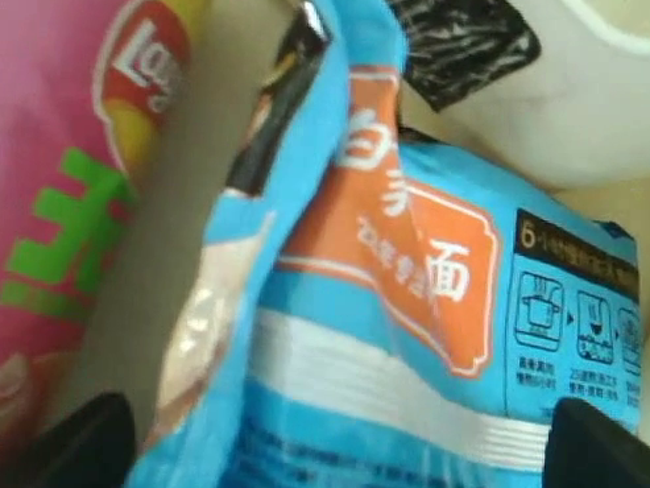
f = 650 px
Query: Starting from the current fingertip position, how should the arm move in the gripper frame to reach the pink tube @ (25, 174)?
Result: 0.056 meters left, 0.047 meters up and 0.011 meters forward in the hand's frame.
Query: Tell the distance of the fingers tips to the blue packet @ (369, 480).
Result: About 0.026 meters.
